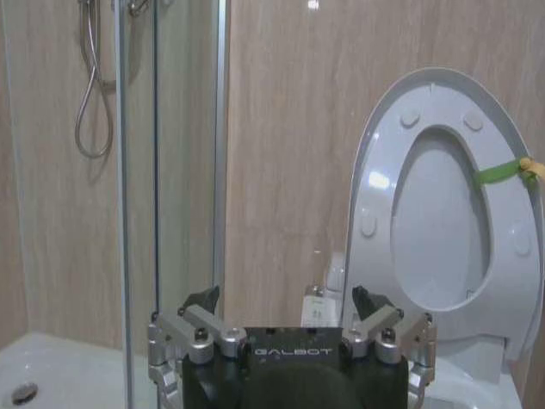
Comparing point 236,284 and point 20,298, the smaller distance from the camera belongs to point 236,284.
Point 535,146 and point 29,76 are one hundred seventy-two centimetres apart.
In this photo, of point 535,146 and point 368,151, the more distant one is point 535,146.
